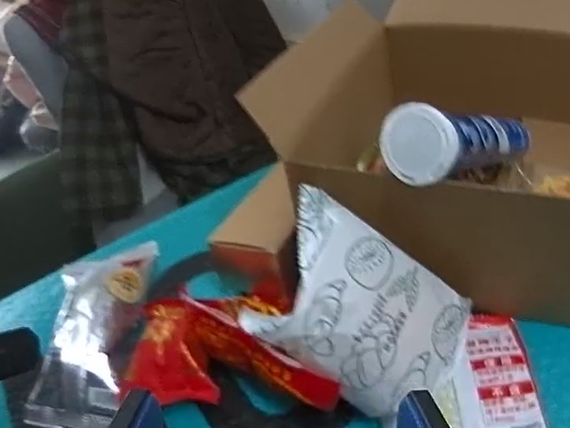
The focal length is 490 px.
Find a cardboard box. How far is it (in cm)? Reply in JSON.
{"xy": [532, 38], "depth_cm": 32.1}
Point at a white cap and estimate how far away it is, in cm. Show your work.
Location: (418, 141)
Edge pixels: (406, 103), (433, 183)
Span in pixels = sqrt((433 - 406)**2 + (183 - 103)**2) = 84 px
Physical span ~ 3.4 cm
Distance = focal length * physical span / span in pixels = 490 * 3.4 / 84 = 19.8 cm
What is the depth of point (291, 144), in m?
0.24
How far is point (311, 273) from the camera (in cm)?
19.2
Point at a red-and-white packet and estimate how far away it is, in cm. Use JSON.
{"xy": [488, 397], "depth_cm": 19.6}
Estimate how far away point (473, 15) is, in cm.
34.7
